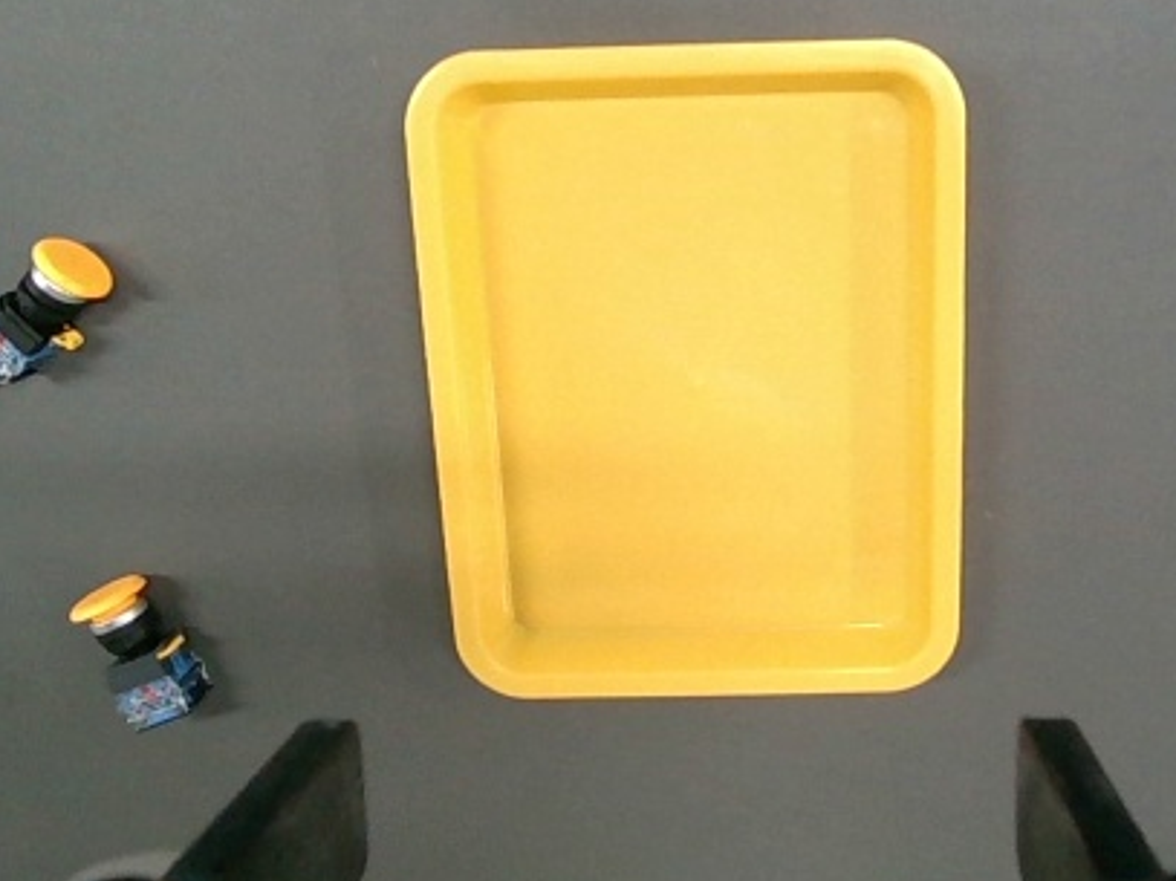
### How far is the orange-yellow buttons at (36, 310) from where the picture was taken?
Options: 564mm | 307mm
564mm

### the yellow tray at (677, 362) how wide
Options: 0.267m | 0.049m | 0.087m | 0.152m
0.267m

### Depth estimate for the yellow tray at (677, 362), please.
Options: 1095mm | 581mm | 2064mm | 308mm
581mm

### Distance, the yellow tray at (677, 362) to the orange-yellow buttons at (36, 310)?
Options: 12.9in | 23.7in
12.9in

